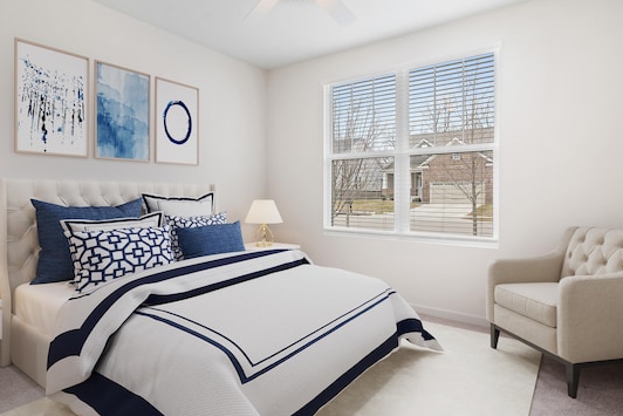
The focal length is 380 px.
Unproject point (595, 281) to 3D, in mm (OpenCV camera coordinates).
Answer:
(1568, 404, 2191)

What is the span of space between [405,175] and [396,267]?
3.05 feet

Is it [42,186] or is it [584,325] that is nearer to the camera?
[584,325]

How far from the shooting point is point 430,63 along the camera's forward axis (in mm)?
3609

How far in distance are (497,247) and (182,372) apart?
9.24ft

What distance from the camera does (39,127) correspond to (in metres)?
2.68

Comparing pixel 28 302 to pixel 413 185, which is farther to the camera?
pixel 413 185

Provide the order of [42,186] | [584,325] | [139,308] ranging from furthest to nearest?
[42,186] → [584,325] → [139,308]

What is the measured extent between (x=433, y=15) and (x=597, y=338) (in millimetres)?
2659

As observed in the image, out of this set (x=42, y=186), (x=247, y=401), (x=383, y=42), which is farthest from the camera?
(x=383, y=42)

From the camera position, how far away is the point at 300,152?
4.46 m

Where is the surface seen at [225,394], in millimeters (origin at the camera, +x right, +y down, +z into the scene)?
(-298, 640, 1338)

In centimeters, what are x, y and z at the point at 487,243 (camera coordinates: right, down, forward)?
(153, 30, 341)

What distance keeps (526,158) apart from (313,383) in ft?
8.30

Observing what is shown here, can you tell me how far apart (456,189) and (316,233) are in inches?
62.2

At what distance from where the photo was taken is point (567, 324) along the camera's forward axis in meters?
2.20

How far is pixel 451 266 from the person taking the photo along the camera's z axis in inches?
139

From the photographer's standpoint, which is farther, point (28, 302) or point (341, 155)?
point (341, 155)

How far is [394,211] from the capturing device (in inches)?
155

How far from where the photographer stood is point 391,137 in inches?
155

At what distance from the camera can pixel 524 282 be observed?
2802mm

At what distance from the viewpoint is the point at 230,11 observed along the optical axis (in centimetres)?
312

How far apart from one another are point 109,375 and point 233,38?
3141 millimetres
